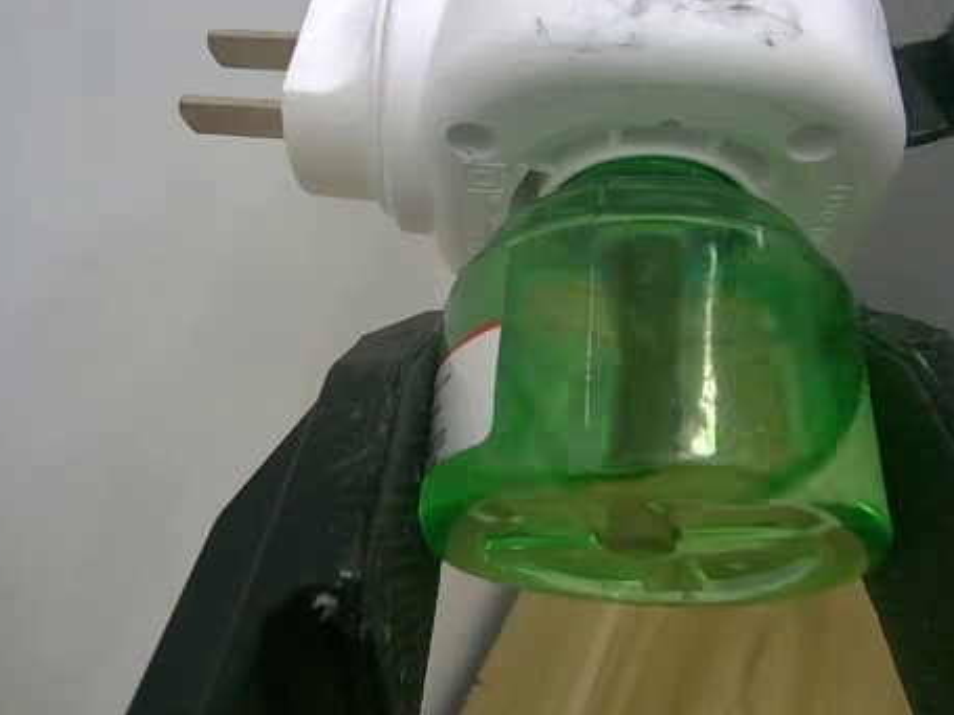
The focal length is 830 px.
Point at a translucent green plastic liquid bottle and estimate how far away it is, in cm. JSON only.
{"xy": [655, 432], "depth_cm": 6.2}
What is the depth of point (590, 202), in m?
0.07
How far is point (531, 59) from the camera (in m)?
0.08
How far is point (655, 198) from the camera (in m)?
0.07
